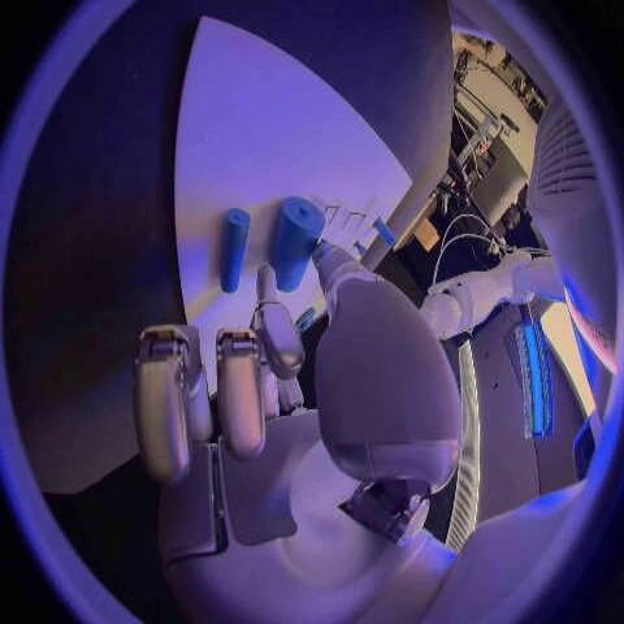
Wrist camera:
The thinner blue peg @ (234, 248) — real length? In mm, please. 49
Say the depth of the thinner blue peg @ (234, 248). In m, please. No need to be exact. 0.10
